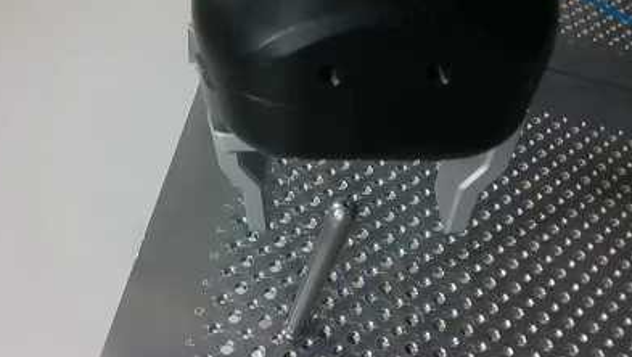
front-most of pixel (557, 348), the upright post at (317, 267): The upright post at (317, 267)
pixel (23, 267) range from camera: 31.6 centimeters
pixel (488, 340) depth estimate: 34.0 centimeters
pixel (327, 166) depth from viewpoint: 39.8 centimeters
pixel (61, 127) z-depth: 37.9 centimeters
estimated depth of pixel (87, 203): 34.8 centimeters
